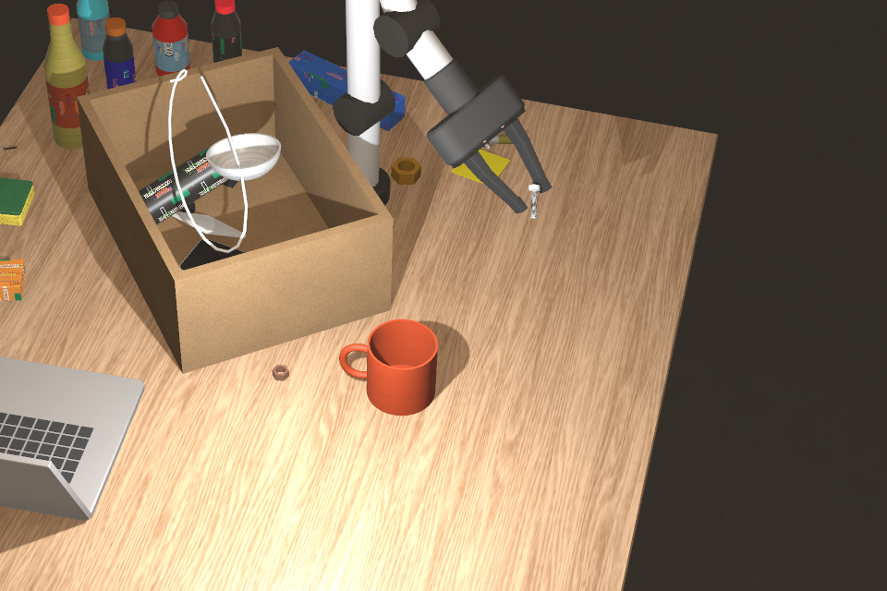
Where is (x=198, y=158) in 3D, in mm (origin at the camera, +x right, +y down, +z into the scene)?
(-338, -189, 2540)

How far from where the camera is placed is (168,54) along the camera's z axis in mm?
2831

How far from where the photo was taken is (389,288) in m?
2.492

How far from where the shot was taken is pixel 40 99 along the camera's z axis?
2.818 meters

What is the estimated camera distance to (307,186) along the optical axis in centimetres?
267.2

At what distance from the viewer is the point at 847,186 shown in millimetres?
3788

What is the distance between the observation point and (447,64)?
93.81 inches

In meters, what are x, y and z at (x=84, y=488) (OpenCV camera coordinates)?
(-0.441, 0.237, 2.263)

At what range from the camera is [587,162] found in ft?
9.064

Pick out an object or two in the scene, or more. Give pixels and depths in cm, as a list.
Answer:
- bottle [170, 40]: 281.3 cm

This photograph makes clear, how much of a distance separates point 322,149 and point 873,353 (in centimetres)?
135.9

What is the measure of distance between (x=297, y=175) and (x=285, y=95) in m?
0.126

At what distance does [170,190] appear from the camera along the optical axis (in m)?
2.526

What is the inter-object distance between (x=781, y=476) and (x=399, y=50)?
4.071ft

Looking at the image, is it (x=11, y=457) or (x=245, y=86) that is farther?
(x=245, y=86)

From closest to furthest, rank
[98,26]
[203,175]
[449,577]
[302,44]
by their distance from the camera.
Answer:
[449,577]
[203,175]
[98,26]
[302,44]

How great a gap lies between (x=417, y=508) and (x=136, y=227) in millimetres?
536

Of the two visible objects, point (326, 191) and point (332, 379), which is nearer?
point (332, 379)
